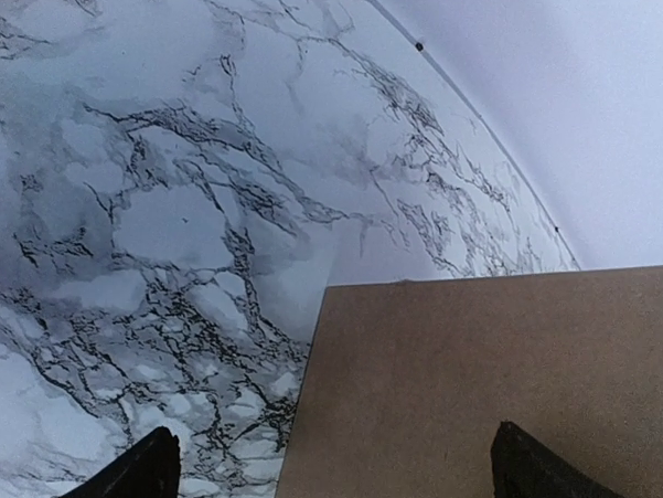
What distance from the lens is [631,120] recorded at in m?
0.311

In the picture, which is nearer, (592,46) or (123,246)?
(123,246)

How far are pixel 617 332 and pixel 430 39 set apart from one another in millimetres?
337

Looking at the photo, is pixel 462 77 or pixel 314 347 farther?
pixel 462 77

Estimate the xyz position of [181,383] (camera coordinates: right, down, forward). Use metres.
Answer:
(-0.069, 0.061, 0.154)

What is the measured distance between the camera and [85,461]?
119 mm

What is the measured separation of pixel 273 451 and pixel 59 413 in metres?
0.112

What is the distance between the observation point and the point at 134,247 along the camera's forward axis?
147mm

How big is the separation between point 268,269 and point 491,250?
0.251 meters

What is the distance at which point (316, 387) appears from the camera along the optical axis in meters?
0.187

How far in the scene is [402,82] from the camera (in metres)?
0.281

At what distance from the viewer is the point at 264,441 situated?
0.177 meters

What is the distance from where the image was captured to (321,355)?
0.637 ft

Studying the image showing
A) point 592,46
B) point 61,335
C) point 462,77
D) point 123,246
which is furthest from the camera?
point 462,77

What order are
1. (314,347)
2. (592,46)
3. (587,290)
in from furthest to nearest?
(592,46), (314,347), (587,290)

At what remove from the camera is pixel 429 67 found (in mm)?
313

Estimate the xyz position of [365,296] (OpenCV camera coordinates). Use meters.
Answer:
(0.017, 0.024, 0.185)

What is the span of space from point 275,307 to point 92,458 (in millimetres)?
119

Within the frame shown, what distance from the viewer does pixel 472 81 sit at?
358 mm

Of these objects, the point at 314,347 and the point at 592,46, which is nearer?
the point at 314,347

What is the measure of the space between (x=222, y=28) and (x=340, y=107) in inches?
3.63

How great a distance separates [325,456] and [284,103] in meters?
0.192

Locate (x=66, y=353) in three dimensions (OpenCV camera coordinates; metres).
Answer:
(-0.110, 0.043, 0.123)
